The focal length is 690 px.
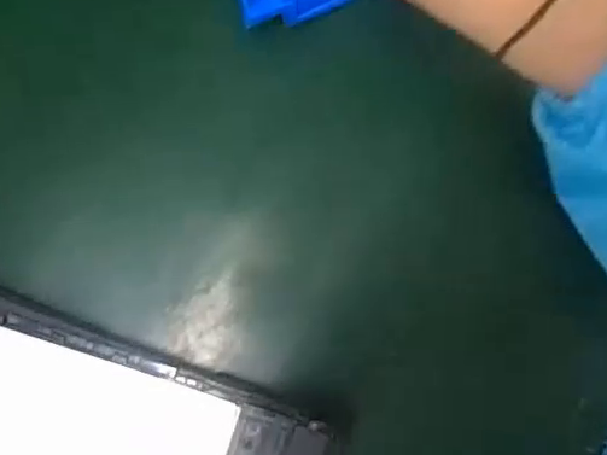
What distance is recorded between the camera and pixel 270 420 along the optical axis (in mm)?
311

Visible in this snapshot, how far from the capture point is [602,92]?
10.35 inches

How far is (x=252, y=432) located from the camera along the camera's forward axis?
310 mm

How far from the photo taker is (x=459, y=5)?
0.265 m
